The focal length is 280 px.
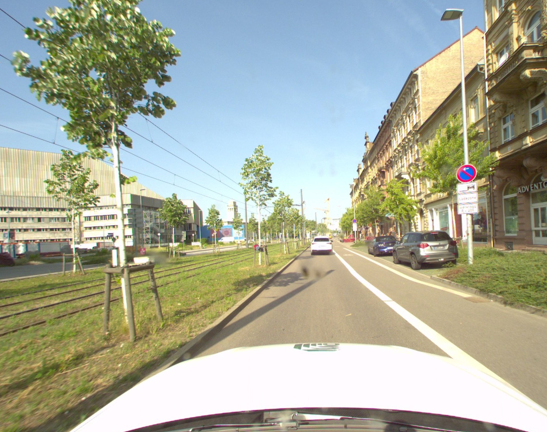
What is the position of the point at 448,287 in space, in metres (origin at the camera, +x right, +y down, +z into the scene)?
(4.97, 2.00, 7.22)

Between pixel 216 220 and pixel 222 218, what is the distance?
760mm

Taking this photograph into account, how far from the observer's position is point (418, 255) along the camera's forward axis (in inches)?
417

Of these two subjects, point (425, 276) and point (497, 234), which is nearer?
point (425, 276)

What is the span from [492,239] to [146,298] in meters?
19.7

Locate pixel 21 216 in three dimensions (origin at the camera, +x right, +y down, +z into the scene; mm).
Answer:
(-65764, 768, 85119)

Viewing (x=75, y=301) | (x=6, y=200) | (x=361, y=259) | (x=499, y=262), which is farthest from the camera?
(x=6, y=200)

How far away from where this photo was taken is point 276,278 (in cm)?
1034

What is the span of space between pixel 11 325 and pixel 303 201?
146ft

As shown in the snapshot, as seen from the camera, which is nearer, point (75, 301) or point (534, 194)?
point (75, 301)

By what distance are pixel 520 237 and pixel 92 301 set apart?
19767 millimetres

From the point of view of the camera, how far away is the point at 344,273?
1073cm

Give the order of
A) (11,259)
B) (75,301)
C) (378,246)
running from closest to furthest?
(75,301), (378,246), (11,259)

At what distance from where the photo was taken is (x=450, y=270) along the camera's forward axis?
821 cm

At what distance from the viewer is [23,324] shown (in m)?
6.50

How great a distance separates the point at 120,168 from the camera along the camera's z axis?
4.91 m

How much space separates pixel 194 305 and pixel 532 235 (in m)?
17.3

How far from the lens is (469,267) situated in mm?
7466

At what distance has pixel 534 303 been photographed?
4.68 metres

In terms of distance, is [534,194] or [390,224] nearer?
[534,194]

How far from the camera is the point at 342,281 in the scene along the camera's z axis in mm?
9113

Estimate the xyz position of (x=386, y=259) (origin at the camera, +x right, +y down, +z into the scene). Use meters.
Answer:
(6.56, 2.49, 15.24)

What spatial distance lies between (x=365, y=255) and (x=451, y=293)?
12638 millimetres
